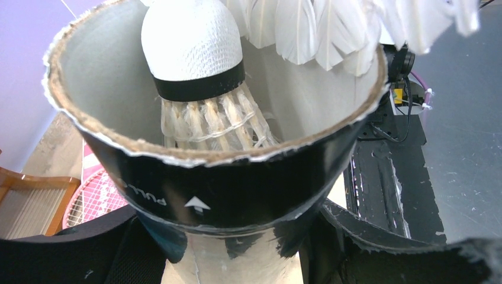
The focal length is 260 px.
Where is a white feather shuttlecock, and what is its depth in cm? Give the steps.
Location: (211, 119)
Endpoints: (156, 85), (243, 66)
Apparent size = √((243 - 156)² + (85 - 66)²) = 89 px
Real size ≈ 3.0 cm
Distance from the camera = focal length × real size / apparent size = 260 × 3.0 / 89 = 8.8 cm
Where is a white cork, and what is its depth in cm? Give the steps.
Location: (190, 38)
Endpoints: (141, 40), (240, 40)
Apparent size = 240 - 141 = 99 px
Real size ≈ 3.1 cm
Distance from the camera = focal length × real size / apparent size = 260 × 3.1 / 99 = 8.1 cm
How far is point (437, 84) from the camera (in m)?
0.486
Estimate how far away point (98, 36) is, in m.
0.068
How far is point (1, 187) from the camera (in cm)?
52.4
